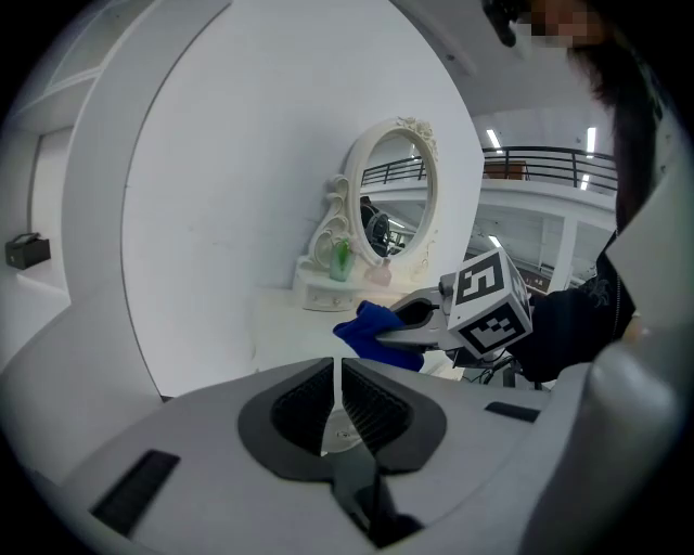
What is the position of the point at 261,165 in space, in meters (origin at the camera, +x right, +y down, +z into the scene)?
(-0.251, -0.339, 0.411)

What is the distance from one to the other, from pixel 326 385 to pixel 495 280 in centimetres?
16.0

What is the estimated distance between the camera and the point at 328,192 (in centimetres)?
53.6

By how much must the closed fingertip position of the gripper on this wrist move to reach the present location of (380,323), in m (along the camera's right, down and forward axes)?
(0.042, 0.014, 0.114)

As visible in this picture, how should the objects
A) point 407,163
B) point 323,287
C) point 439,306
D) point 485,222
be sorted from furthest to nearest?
point 485,222 > point 407,163 > point 323,287 > point 439,306

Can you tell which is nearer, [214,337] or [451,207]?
[214,337]

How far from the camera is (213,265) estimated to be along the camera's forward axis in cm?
43.6

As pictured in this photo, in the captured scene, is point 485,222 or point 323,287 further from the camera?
point 485,222

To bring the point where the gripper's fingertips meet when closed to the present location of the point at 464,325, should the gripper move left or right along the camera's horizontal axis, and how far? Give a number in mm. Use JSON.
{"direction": "right", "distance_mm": 98}

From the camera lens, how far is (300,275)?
1.564 feet

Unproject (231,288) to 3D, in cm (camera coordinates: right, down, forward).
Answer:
(-37.8, 4.3, 48.4)

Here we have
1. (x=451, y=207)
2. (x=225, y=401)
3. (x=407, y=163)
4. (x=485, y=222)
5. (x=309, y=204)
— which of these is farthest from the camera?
(x=485, y=222)

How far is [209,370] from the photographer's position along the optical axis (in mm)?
502

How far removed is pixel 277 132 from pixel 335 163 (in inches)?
8.66

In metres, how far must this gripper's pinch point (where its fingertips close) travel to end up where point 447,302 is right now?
0.134

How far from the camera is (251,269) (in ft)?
1.634

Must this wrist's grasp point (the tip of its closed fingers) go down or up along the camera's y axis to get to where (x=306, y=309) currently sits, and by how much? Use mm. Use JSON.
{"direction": "down", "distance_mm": 44}

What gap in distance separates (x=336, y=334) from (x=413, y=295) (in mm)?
138

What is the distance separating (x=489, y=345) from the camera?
0.396ft

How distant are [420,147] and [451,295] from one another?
0.789 meters

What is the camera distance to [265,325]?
34.3 cm

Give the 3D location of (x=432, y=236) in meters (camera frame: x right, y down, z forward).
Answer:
(0.463, -0.209, 0.792)

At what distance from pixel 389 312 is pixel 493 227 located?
4917 millimetres

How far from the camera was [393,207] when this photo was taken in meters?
0.670

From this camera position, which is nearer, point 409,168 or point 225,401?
point 225,401

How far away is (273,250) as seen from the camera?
51.6 centimetres

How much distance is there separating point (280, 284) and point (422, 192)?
0.785 metres
